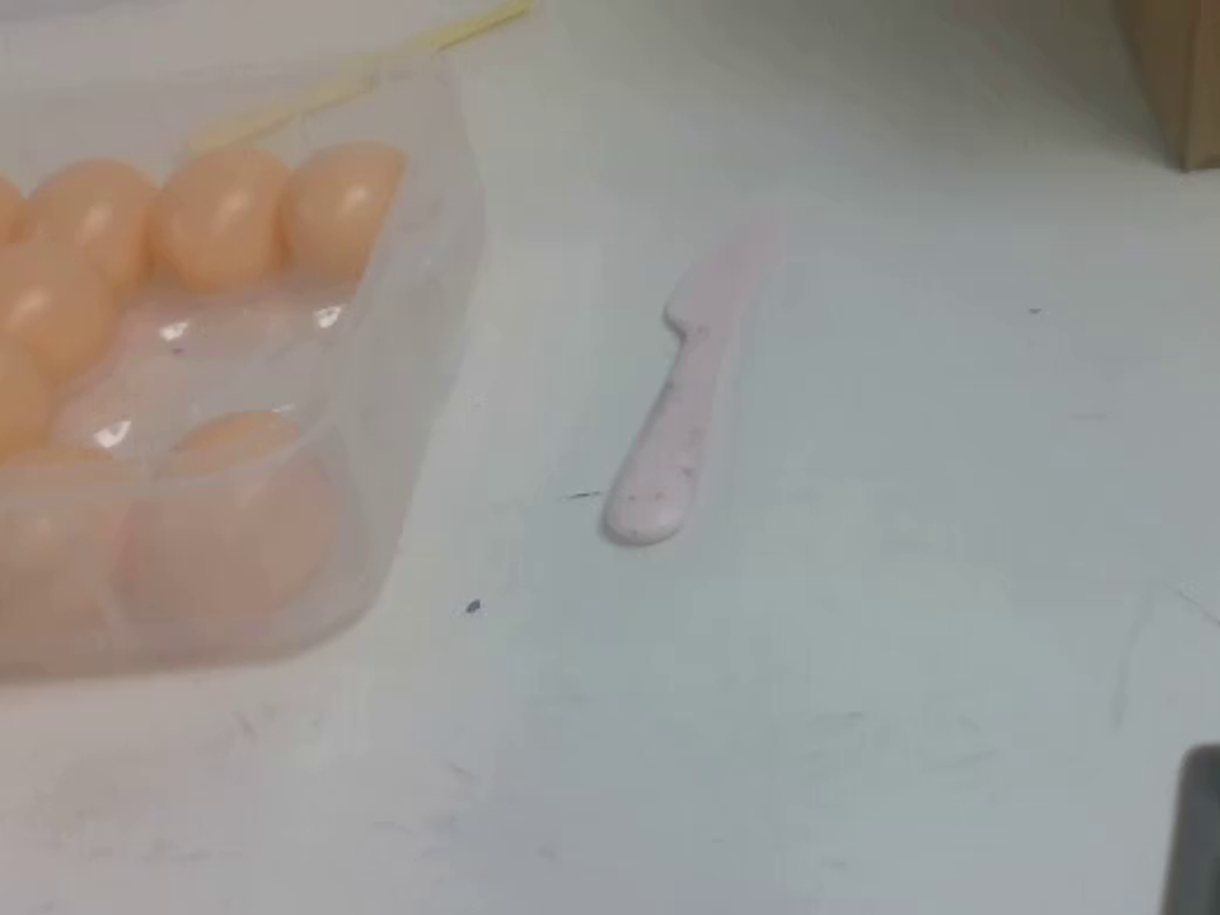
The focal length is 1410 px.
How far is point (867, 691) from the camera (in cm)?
31.9
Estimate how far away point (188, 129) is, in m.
0.497
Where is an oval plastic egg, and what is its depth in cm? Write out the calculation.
Location: (216, 216)
Edges: (220, 150), (220, 291)
Size in pixels = 291 - 150 = 141 px
Physical size ≈ 4.6 cm
Depth = focal length × physical size / size in pixels = 1410 × 4.6 / 141 = 46.0 cm
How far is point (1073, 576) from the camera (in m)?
0.340
